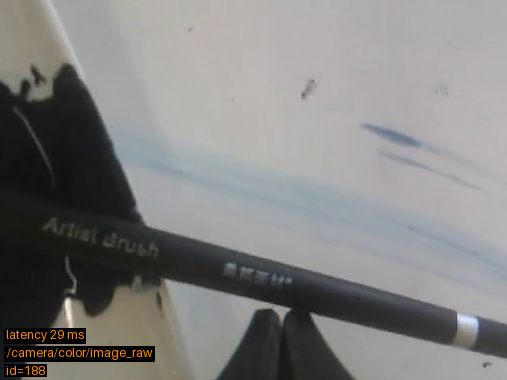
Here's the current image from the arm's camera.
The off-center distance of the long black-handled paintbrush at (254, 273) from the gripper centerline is 0.6 centimeters to the left.
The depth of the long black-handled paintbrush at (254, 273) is 11.0 centimeters.
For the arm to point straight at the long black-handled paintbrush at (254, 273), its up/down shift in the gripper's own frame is 2.3 centimeters up.
